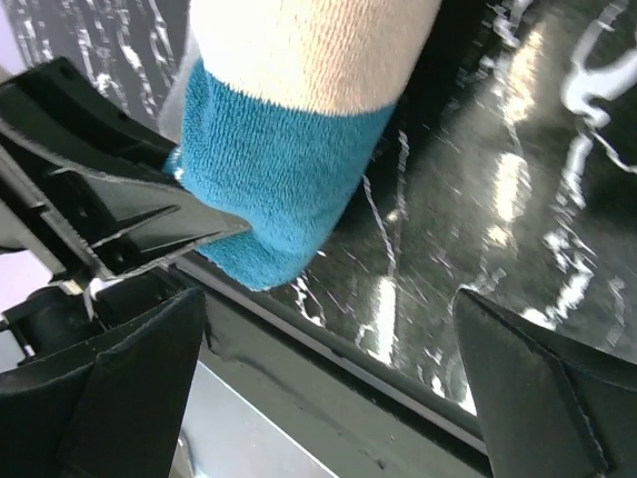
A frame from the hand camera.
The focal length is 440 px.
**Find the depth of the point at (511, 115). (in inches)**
Around 6.5in

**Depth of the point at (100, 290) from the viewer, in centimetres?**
Around 47.2cm

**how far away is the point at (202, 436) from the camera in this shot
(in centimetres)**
Around 66.4cm

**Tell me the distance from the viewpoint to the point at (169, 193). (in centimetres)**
Around 20.9cm

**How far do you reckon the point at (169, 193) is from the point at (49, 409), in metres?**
Around 0.150m

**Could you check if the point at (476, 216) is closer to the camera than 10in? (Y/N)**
Y

